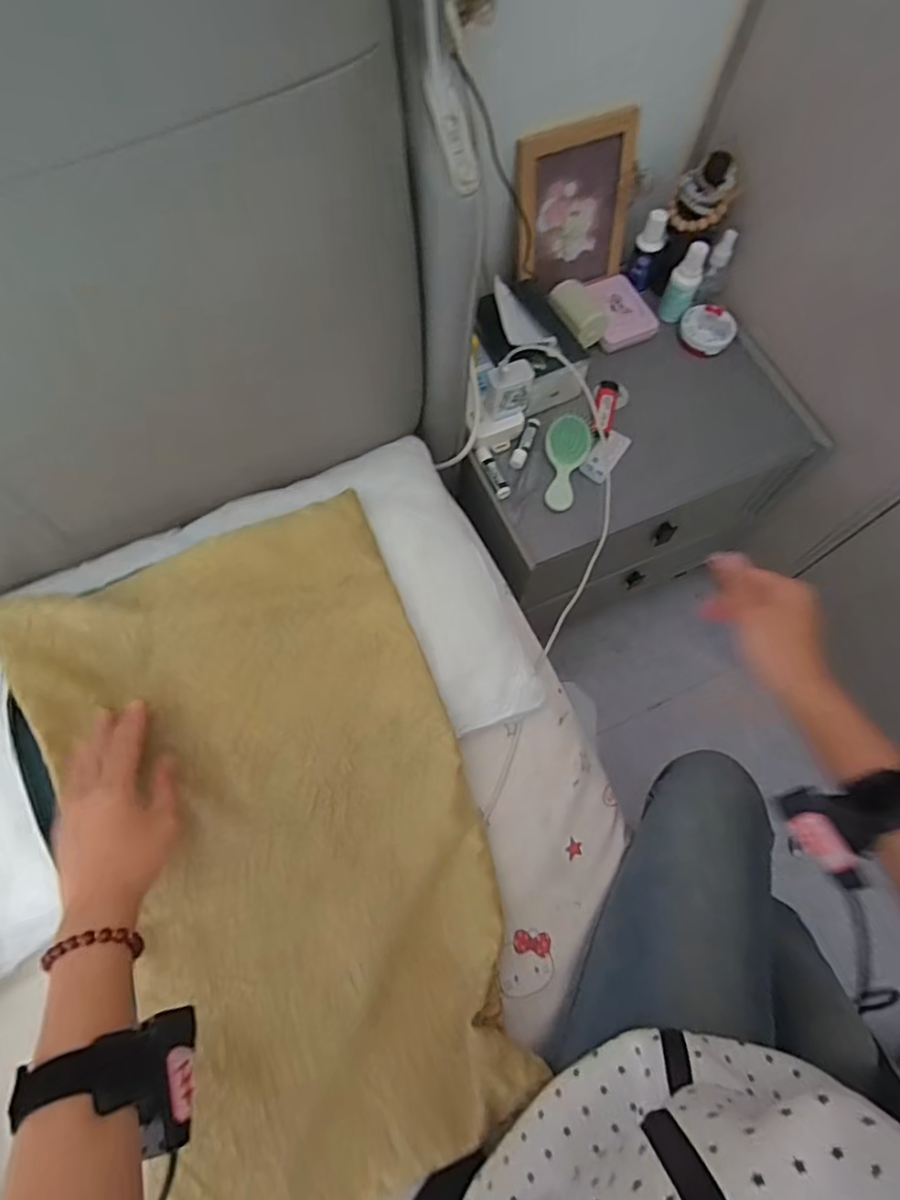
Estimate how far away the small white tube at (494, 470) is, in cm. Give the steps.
Opposite edges: (480, 446), (506, 499)
Actual size ≈ 7.1 cm
Size in pixels = √((506 − 480)² + (499 − 446)²) = 59 px
Focal length ≈ 600 px
Distance = focal length × actual size ÷ size in pixels = 600 × 7.1 ÷ 59 = 72.2 cm
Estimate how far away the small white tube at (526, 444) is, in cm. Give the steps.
Opposite edges: (534, 418), (513, 470)
Actual size ≈ 7.0 cm
Size in pixels = √((534 − 513)² + (470 − 418)²) = 56 px
Distance = focal length × actual size ÷ size in pixels = 600 × 7.0 ÷ 56 = 75.0 cm
